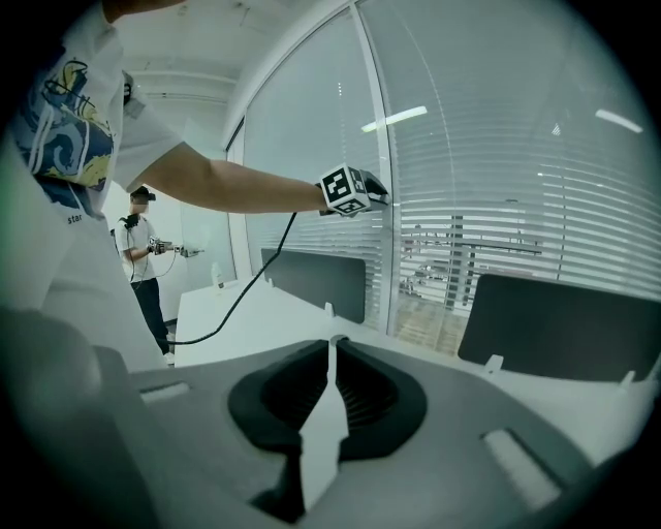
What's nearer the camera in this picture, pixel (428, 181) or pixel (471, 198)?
Pixel (471, 198)
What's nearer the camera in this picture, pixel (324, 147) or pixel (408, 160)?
Pixel (408, 160)
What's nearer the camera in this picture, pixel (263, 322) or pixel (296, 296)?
Pixel (263, 322)
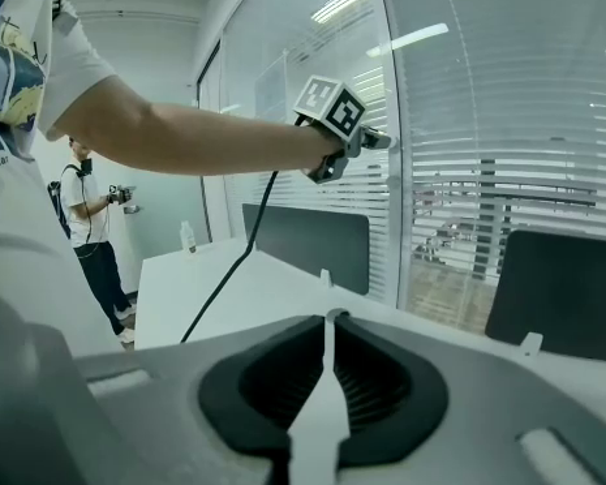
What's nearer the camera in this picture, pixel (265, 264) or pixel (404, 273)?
Pixel (404, 273)
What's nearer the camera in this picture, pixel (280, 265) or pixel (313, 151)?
Pixel (313, 151)
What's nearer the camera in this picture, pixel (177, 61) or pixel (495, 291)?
Pixel (495, 291)
